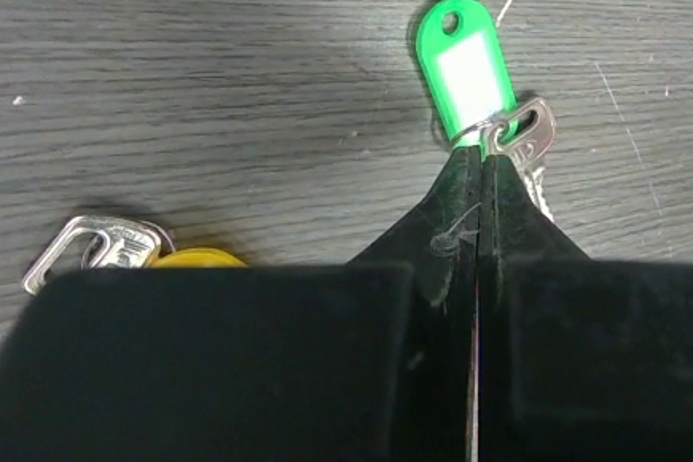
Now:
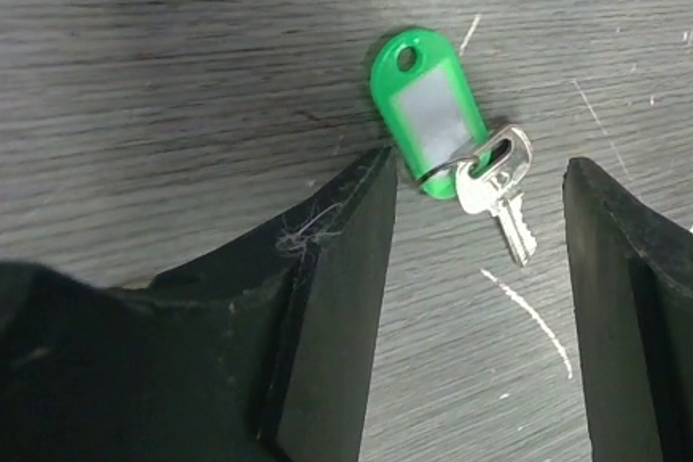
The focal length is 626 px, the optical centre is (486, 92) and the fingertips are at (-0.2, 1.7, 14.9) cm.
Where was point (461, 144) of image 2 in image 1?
[492, 111]
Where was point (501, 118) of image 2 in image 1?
[528, 91]
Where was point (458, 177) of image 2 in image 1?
[487, 141]
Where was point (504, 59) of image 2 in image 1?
[535, 35]
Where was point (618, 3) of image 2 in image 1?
out of view
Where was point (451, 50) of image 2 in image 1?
[489, 20]
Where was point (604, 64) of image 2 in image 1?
[624, 51]
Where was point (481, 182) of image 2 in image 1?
[508, 149]
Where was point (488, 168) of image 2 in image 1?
[515, 137]
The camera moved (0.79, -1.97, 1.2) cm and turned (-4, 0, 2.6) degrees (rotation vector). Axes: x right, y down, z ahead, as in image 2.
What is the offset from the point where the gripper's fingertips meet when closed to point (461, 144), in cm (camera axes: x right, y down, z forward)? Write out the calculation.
In image 1: (492, 111)
Lens distortion: small
Without the rotation = (492, 111) rotated by (4, 0, -2.6) degrees = (492, 67)
Disparity in y = 67 − 144 = -77 px
Pixels from centre = 67 − 92 = -25 px
Depth = (focal length × move down − pixels from centre × move ahead) / disparity = (626 × (-1.97) − (-25) × 1.2) / (-77) = (-1233.22 − (-30)) / (-77) = -1203.22 / (-77) = 15.6 cm
Right of the camera = (x − centre x) × depth / focal length = (461 − 486) × 15.6 / 626 = -0.6 cm
Down from the camera = (y − centre y) × depth / focal length = (144 − 92) × 15.6 / 626 = 1.3 cm
Offset = (right, down, depth) − fingertips = (-0.6, 1.3, 15.6) − (-0.2, 1.7, 14.9) = (-0.4, -0.4, 0.7) cm
Between the fingers? maybe
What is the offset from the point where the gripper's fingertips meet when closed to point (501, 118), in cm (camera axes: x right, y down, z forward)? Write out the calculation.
In image 1: (528, 91)
Lens distortion: small
Without the rotation = (528, 91) rotated by (4, 0, -2.6) degrees = (527, 45)
Disparity in y = 45 − 118 = -73 px
Pixels from centre = 45 − 92 = -47 px
Depth = (focal length × move down − pixels from centre × move ahead) / disparity = (626 × (-1.97) − (-47) × 1.2) / (-73) = (-1233.22 − (-56.4)) / (-73) = -1176.82 / (-73) = 16.1 cm
Right of the camera = (x − centre x) × depth / focal length = (501 − 486) × 16.1 / 626 = 0.4 cm
Down from the camera = (y − centre y) × depth / focal length = (118 − 92) × 16.1 / 626 = 0.7 cm
Offset = (right, down, depth) − fingertips = (0.4, 0.7, 16.1) − (-0.2, 1.7, 14.9) = (0.6, -1.0, 1.2) cm
Between the fingers? maybe
